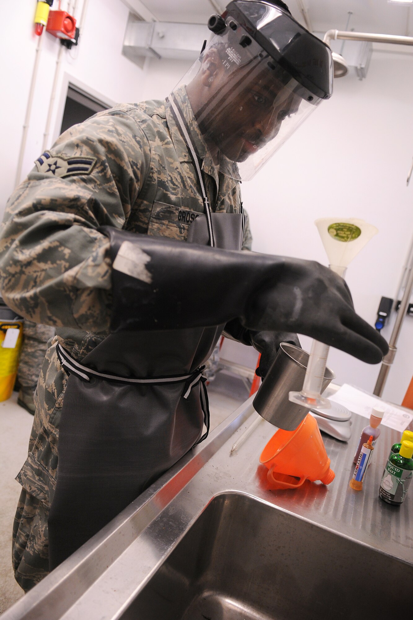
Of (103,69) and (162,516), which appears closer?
(162,516)

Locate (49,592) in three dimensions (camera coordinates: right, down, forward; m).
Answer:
(-0.23, 0.42, 0.60)

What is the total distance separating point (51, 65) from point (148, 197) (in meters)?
3.14

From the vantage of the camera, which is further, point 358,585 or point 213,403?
point 213,403

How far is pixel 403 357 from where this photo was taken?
3.69 metres

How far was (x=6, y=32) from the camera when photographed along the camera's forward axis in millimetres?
2824

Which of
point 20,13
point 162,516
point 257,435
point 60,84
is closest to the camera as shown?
point 162,516

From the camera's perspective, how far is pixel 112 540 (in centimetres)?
74

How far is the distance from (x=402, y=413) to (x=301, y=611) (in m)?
1.28

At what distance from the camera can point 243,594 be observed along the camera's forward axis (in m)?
0.98

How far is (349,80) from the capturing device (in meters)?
3.77

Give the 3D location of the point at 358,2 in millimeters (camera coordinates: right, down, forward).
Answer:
(1172, -2371, 3098)

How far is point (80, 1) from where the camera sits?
337 centimetres

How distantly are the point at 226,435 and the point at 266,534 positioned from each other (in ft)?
1.09

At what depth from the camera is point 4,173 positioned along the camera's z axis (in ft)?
10.1

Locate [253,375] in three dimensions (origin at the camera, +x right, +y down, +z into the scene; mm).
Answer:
(459, 637, 3891)

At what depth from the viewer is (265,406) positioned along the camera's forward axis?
1037 mm

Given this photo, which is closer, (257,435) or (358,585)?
(358,585)

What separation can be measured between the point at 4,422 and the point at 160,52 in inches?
151

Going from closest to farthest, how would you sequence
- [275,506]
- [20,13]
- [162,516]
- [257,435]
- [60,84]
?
[162,516] → [275,506] → [257,435] → [20,13] → [60,84]

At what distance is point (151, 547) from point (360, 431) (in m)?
1.16

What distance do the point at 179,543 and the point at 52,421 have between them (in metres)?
0.46

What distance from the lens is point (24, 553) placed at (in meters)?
1.17
